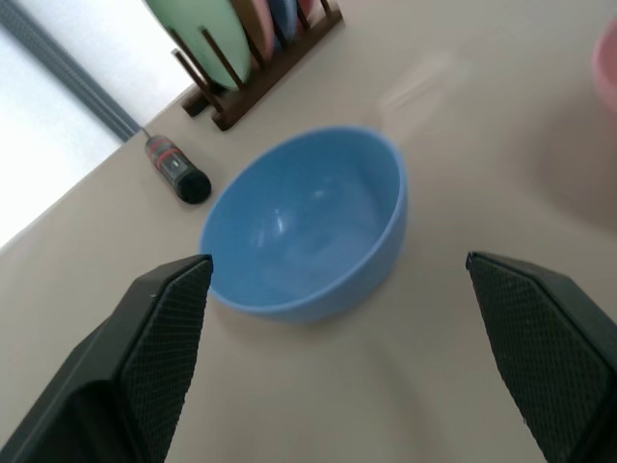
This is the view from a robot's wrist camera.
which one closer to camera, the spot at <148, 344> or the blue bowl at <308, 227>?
the spot at <148, 344>
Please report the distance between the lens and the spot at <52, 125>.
69.1 centimeters
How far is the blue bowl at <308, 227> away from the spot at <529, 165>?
14.3 centimeters
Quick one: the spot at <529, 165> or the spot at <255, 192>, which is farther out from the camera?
the spot at <255, 192>
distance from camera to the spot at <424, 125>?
28.1 centimeters
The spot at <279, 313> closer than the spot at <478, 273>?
no
